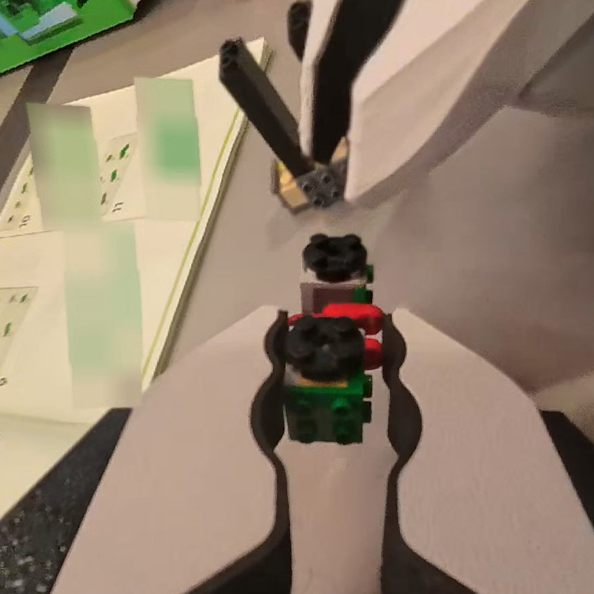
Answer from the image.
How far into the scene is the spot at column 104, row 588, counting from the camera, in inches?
2.5
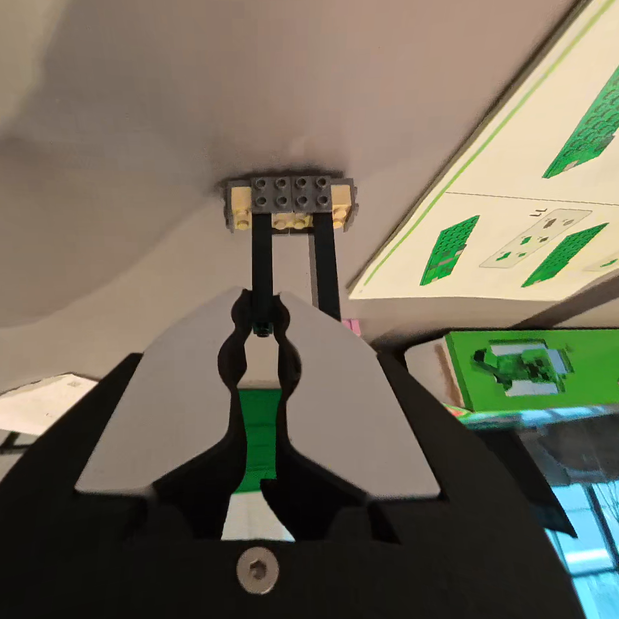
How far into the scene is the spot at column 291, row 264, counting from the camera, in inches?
8.5
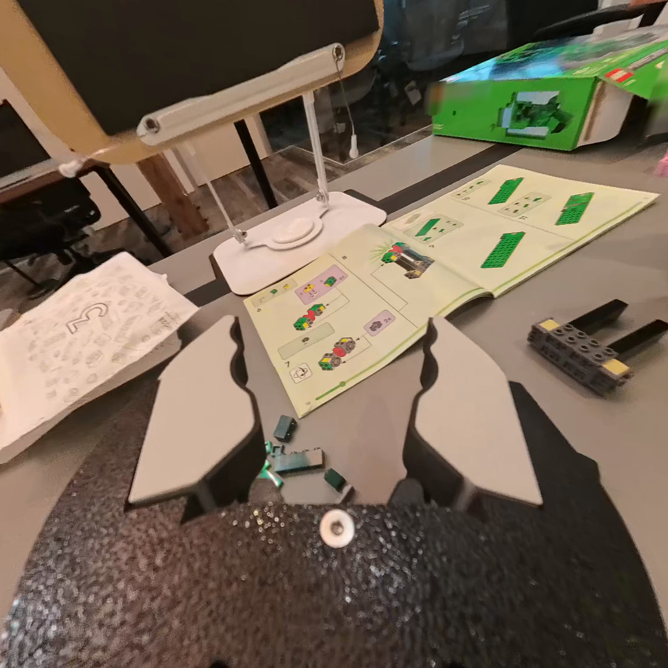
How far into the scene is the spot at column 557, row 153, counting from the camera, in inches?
14.7
